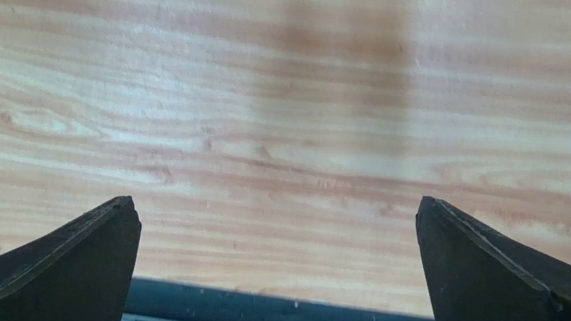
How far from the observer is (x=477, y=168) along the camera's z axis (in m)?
0.224

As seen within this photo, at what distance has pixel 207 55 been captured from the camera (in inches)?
8.44

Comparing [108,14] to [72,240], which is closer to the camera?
[72,240]

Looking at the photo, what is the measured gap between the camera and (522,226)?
0.233 m

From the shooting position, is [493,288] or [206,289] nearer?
[493,288]

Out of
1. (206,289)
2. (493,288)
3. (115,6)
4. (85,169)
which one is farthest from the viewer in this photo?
(206,289)

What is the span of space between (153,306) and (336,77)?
159 millimetres

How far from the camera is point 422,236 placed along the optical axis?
145mm

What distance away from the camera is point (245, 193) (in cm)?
23.6

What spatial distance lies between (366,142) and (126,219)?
116 millimetres

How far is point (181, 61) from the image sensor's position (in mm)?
216

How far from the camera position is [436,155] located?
223 mm

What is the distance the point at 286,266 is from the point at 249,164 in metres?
0.054

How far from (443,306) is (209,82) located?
0.134 m

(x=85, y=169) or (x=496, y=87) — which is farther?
(x=85, y=169)

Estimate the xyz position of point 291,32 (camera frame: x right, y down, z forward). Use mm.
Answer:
(2, -52, 209)

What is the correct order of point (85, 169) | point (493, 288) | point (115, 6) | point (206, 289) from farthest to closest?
point (206, 289)
point (85, 169)
point (115, 6)
point (493, 288)

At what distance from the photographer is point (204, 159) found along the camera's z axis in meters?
0.231

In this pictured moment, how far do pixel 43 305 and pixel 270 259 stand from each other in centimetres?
16.0

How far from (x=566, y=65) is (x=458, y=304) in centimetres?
13.6

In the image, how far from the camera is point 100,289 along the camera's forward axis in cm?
12.0

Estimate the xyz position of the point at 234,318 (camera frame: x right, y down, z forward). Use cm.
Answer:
(-2.8, 8.5, 28.2)

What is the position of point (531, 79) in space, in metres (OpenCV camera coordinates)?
(0.099, -0.033, 0.210)
